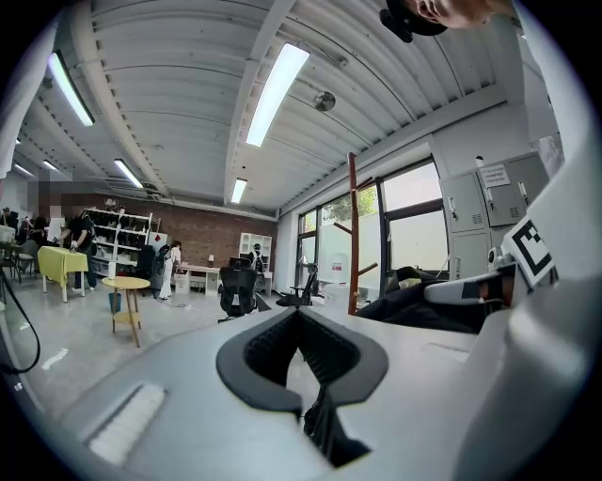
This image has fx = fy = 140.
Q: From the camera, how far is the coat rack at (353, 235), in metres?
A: 0.588 metres or so.
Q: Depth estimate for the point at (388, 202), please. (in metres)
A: Depth: 2.103 metres.
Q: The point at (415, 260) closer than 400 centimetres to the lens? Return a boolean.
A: true
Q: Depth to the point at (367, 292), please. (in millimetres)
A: Maybe 2210 millimetres.
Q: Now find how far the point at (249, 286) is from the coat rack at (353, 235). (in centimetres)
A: Just about 178.8 centimetres.
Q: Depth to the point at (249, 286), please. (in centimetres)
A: The camera is 193.7 centimetres from the point at (249, 286).
